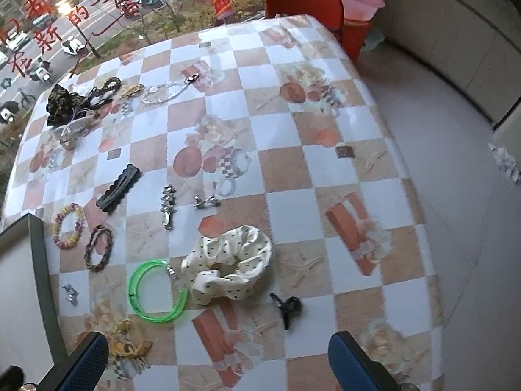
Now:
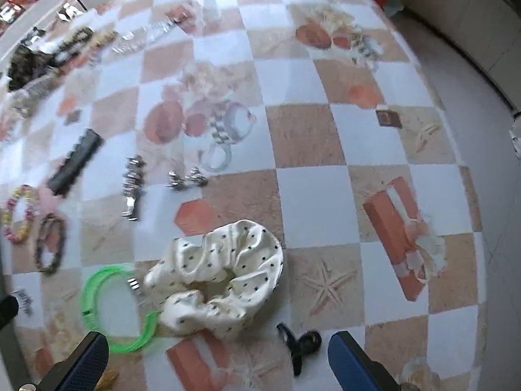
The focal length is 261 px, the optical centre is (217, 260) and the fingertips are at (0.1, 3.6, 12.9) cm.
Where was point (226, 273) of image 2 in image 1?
[235, 259]
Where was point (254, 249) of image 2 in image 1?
[252, 243]
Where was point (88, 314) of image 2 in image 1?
[132, 297]
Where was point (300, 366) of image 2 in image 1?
[288, 323]
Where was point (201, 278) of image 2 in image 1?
[219, 260]
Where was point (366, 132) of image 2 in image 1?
[328, 163]
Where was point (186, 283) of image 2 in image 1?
[209, 265]
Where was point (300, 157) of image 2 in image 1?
[282, 184]
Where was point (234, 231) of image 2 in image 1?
[239, 232]
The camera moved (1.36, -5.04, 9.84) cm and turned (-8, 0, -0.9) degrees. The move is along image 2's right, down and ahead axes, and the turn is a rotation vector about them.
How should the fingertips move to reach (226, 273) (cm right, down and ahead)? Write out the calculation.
In image 1: (235, 259)
Lens distortion: small
With the camera's turn undone = (235, 259) rotated by (8, 0, 0.9) degrees = (235, 223)
Shift in y = 223 − 273 = -50 px
Pixels from centre = 223 − 260 = -37 px
Depth = (focal length × move down − pixels from centre × move ahead) / shift = (261 × (-5.04) − (-37) × 9.84) / (-50) = (-1315.44 − (-364.08)) / (-50) = -951.36 / (-50) = 19.0 cm
Right of the camera = (x − centre x) × depth / focal length = (226 − 217) × 19.0 / 261 = 0.7 cm
Down from the camera = (y − centre y) × depth / focal length = (273 − 260) × 19.0 / 261 = 0.9 cm
Offset = (right, down, depth) − fingertips = (0.7, 0.9, 19.0) − (0.1, 3.6, 12.9) = (0.6, -2.7, 6.1) cm
Between the fingers? no
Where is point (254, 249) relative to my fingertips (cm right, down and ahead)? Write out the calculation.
In image 1: (252, 243)
Lens distortion: small
With the camera's turn undone = (252, 243) rotated by (8, 0, 0.9) degrees = (253, 206)
Shift in y = 206 − 249 = -43 px
Pixels from centre = 206 − 260 = -54 px
Depth = (focal length × move down − pixels from centre × move ahead) / shift = (261 × (-5.04) − (-54) × 9.84) / (-43) = (-1315.44 − (-531.36)) / (-43) = -784.08 / (-43) = 18.2 cm
Right of the camera = (x − centre x) × depth / focal length = (254 − 217) × 18.2 / 261 = 2.6 cm
Down from the camera = (y − centre y) × depth / focal length = (249 − 260) × 18.2 / 261 = -0.8 cm
Offset = (right, down, depth) − fingertips = (2.6, -0.8, 18.2) − (0.1, 3.6, 12.9) = (2.5, -4.4, 5.3) cm
Between the fingers? no
